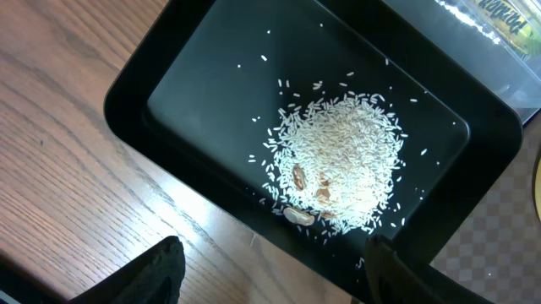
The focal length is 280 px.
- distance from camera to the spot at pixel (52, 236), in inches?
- The camera is 9.4 inches from the spot at pixel (52, 236).
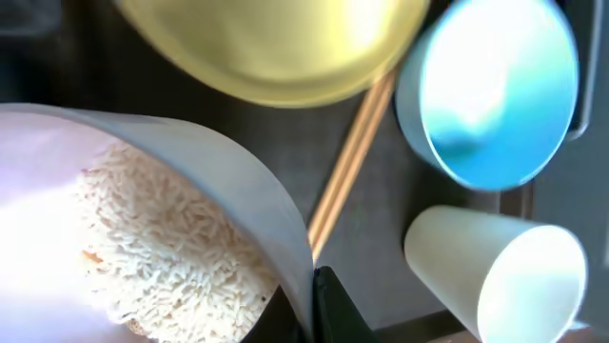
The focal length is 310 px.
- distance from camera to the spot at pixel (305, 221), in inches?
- The camera is 8.3 inches from the spot at pixel (305, 221).
